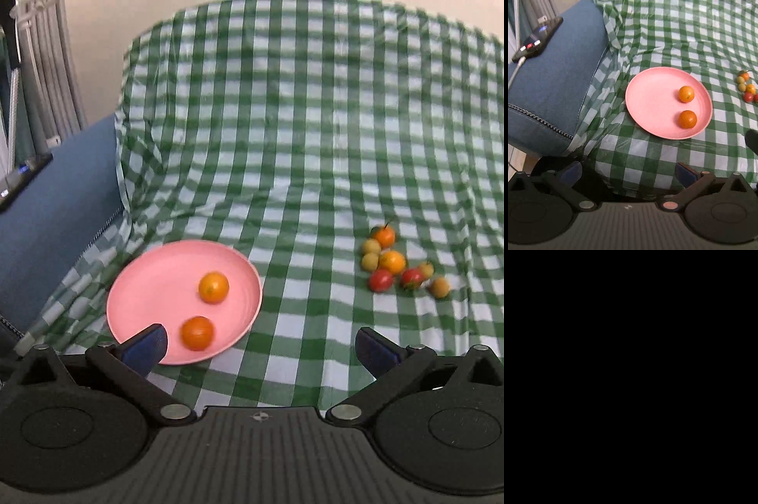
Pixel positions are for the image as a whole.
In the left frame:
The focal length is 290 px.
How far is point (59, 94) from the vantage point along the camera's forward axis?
731mm

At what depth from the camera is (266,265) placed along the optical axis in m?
0.414

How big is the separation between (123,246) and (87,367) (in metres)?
0.364

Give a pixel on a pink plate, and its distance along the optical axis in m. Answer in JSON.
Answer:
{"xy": [148, 287], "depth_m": 0.376}

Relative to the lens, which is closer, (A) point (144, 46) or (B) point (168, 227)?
(B) point (168, 227)

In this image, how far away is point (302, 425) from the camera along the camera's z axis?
0.171ft

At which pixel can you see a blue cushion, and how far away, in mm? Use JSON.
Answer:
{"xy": [32, 225], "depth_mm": 302}

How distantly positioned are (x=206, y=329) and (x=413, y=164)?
543 millimetres

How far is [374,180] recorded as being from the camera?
21.73 inches

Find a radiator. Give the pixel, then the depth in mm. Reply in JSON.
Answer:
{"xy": [44, 78], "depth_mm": 633}

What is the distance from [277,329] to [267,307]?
0.036m

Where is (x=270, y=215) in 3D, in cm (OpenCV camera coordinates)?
(3.2, -6.3, 50.1)

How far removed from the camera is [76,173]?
0.391 meters

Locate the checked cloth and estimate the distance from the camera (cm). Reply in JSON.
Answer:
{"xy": [342, 136], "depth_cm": 57.7}

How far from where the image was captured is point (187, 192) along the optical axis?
54.8cm

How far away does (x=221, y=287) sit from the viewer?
1.140ft

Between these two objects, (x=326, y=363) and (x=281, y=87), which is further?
(x=281, y=87)

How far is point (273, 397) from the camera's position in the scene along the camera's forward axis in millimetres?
268

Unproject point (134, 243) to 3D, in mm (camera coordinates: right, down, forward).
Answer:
(-181, -13, 422)

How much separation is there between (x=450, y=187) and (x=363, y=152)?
21.0 centimetres
